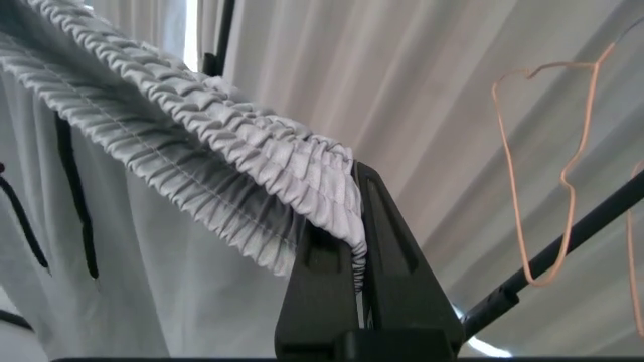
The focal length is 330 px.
Q1. Guess how far the spot at pixel (x=512, y=331) is from the lens.
A1. ~1170 mm

Q2. depth from camera for the spot at pixel (x=480, y=200)
A2. ~1087 mm

Q3. The spot at pixel (x=188, y=44) and the spot at pixel (x=596, y=141): which of them is farther from the lens?
A3. the spot at pixel (x=188, y=44)

Q4. Could you estimate how far the spot at pixel (x=389, y=17) is from the camera?
A4. ~1092 mm

Q5. Where along the depth axis is the spot at pixel (x=624, y=173), counting from the camera?
A5. ~838 mm

Q6. Estimate depth: the spot at pixel (x=470, y=184).
A6. ~1083 mm

